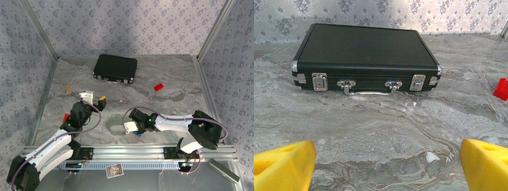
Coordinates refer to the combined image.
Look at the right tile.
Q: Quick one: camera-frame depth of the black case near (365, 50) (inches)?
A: 14.9
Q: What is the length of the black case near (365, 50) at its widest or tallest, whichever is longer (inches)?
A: 11.4
